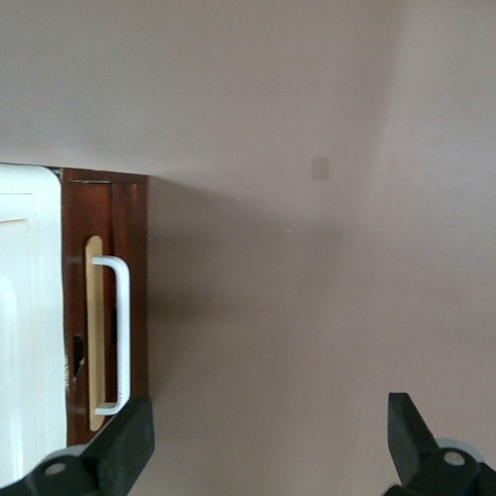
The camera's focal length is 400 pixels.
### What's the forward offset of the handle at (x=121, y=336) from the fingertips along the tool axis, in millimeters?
239 millimeters.

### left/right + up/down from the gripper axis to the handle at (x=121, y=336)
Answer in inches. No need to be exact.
Left by 7 inches / down by 3 inches.

